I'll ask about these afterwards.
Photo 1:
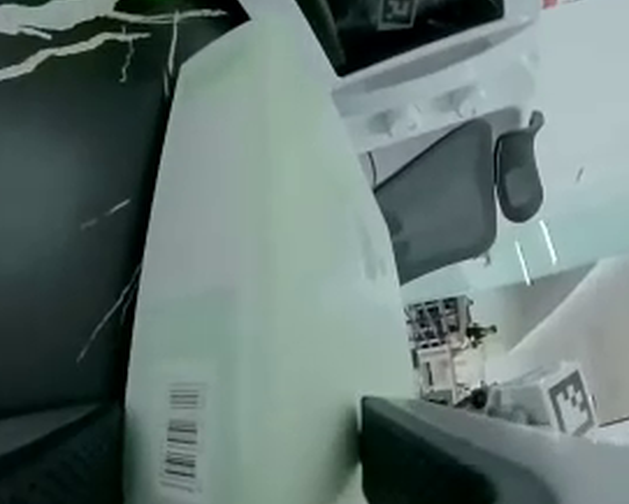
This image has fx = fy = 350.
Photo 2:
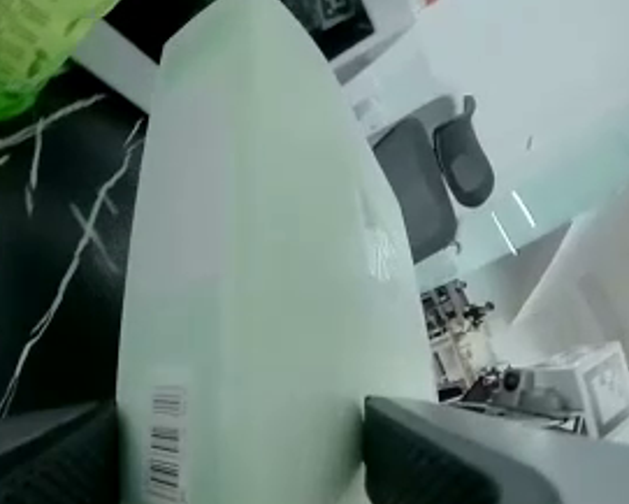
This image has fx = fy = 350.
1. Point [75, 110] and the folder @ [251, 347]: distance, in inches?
about 9.6 inches
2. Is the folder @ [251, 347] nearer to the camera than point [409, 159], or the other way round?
the folder @ [251, 347]
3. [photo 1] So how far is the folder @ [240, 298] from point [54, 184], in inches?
about 2.7 inches
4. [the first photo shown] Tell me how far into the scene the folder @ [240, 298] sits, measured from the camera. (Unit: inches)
about 3.4 inches
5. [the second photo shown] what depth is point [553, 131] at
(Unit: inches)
about 46.9 inches
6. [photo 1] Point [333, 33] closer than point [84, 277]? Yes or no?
no
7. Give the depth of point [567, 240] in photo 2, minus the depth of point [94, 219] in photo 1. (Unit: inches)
147.3 inches
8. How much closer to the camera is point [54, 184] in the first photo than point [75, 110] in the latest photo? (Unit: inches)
4.8 inches
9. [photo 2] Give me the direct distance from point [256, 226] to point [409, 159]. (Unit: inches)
about 32.8 inches
